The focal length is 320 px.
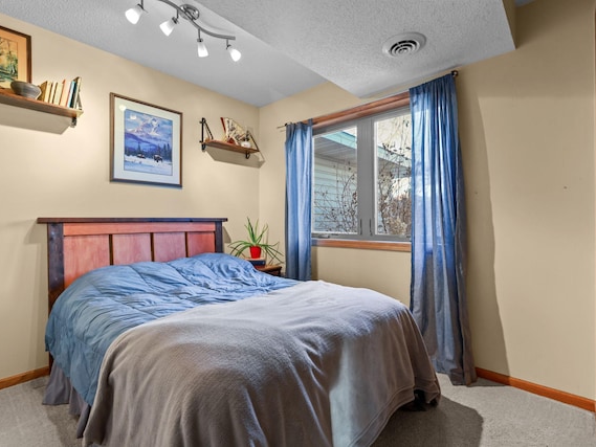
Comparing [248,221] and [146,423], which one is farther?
[248,221]

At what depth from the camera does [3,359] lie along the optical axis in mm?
2222

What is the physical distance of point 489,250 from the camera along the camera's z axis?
2.35 metres

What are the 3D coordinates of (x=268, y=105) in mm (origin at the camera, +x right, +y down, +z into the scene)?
(-356, -1431, 3895)

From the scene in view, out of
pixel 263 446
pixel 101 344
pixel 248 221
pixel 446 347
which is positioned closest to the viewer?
pixel 263 446

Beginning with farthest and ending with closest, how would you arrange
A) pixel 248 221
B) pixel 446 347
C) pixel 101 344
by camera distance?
pixel 248 221, pixel 446 347, pixel 101 344

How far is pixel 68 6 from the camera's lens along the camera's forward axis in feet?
7.01

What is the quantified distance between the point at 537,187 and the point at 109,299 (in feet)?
9.23

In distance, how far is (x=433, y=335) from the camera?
97.0 inches

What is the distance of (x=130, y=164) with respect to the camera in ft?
9.37

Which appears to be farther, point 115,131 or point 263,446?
point 115,131

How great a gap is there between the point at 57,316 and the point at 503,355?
3062 mm

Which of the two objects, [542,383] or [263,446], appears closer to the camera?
[263,446]

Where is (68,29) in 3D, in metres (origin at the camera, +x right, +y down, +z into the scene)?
(-1.72, -1.45, 2.40)

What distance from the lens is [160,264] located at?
2614 millimetres

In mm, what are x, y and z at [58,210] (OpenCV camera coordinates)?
(-1850, -97, 2465)

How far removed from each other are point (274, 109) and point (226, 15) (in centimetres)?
203

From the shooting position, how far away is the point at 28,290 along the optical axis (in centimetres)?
233

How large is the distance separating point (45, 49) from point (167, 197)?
142 centimetres

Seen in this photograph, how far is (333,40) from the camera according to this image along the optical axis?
2089 millimetres

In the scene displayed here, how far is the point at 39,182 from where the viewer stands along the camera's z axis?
2376 millimetres

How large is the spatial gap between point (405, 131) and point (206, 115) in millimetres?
2056

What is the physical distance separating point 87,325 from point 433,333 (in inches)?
90.1
